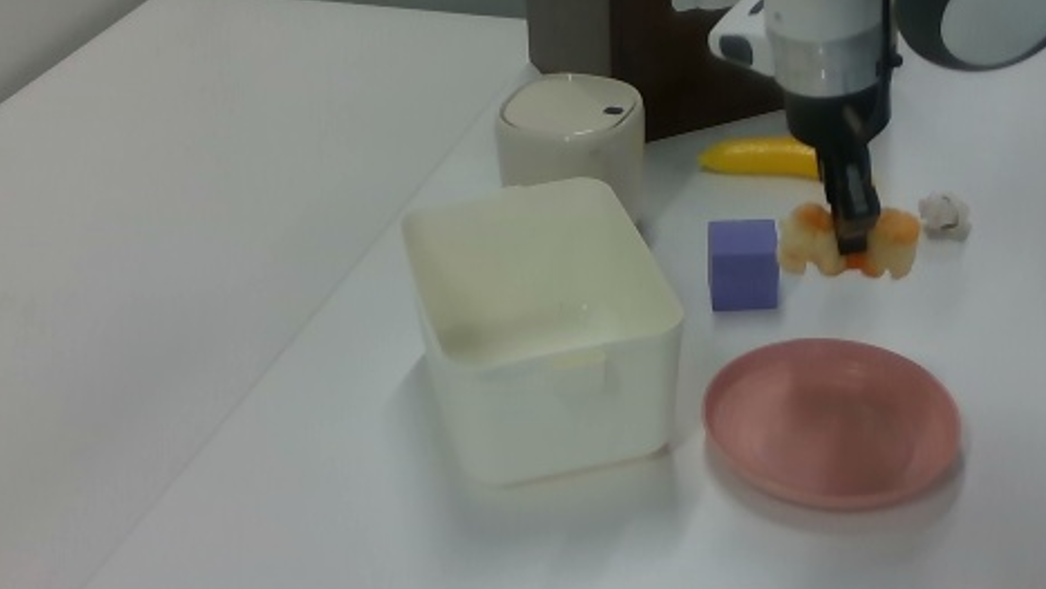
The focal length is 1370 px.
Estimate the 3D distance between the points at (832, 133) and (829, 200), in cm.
8.0
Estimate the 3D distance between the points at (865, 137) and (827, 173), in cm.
5.1
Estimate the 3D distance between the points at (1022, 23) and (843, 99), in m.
0.19
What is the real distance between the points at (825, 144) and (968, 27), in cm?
19.7
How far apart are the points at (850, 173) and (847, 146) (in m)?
0.03
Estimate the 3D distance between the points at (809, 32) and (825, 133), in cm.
9.2
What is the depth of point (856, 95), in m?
0.95
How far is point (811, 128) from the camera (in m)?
0.97
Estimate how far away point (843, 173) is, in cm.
99.1
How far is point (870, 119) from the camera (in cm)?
96.6
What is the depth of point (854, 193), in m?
0.99
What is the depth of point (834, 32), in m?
0.90
